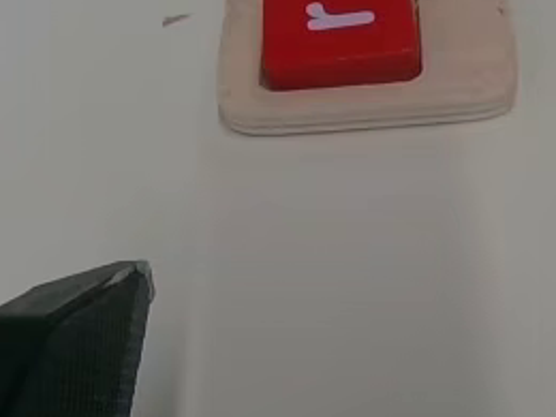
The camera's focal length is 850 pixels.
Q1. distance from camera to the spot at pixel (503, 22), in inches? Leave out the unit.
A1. 6

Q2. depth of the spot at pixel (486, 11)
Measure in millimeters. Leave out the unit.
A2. 165

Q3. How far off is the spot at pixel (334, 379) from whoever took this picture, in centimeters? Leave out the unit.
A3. 14

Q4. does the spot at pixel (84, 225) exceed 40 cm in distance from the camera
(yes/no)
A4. No.

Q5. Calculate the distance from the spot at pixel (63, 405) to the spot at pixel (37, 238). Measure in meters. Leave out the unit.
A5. 0.09

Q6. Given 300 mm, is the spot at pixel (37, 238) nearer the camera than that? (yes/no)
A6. Yes.

